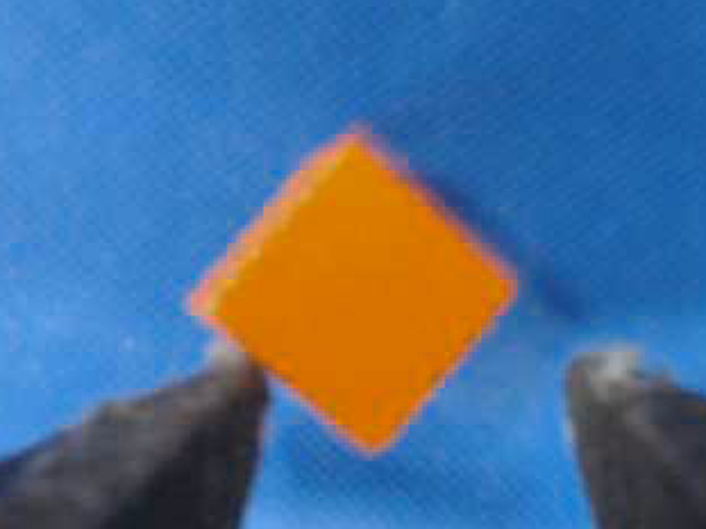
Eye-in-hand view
Prompt: what is distance of point (194, 114) to the camera
Measure in meters. Digits only.
Response: 0.182

Prompt: what is distance of the block at (357, 289) to the camera
Measure in meters. Digits only.
Response: 0.156

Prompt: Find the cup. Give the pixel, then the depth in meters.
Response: No cup in this image

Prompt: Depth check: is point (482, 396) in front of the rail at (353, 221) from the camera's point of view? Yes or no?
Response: No rail in this image

Prompt: Between point (282, 255) and point (205, 180), what's the distance, in meters? Digits only.
Response: 0.032

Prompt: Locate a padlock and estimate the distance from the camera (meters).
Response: No padlock visible

